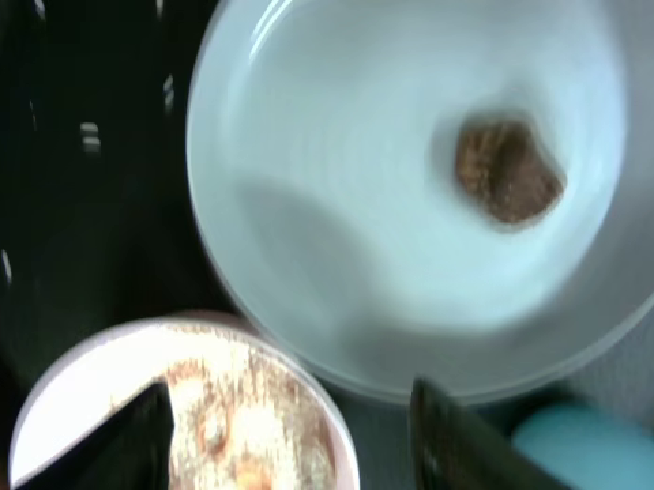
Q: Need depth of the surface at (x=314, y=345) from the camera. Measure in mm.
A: 174 mm.
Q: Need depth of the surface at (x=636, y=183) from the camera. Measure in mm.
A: 179 mm.
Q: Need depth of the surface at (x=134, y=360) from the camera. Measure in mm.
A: 150 mm.
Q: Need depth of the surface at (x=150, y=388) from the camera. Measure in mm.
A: 84 mm.
